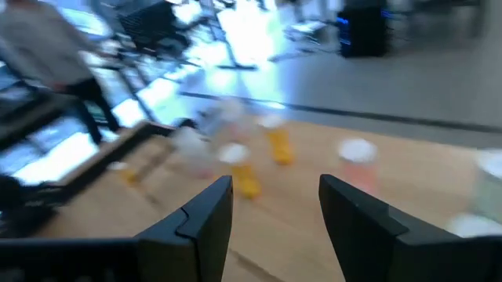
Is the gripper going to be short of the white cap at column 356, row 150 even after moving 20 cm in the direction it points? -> No
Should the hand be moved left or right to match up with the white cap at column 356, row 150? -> Right
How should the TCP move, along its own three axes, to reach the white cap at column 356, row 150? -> 6.9 cm to the right, then 2.2 cm down, then 9.1 cm forward
